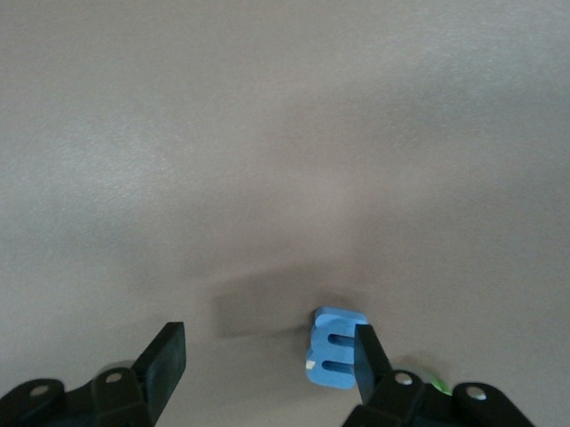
lens-to-point <273, 299> distance:
16.7cm
Distance (point <320, 231>, point <189, 289>):
6.7cm
farther target (point <189, 289>, point <156, 393>):
point <189, 289>
est. distance point <273, 299> to point <156, 393>:
6.3cm
point <552, 236> depth (from camera):
15.4cm
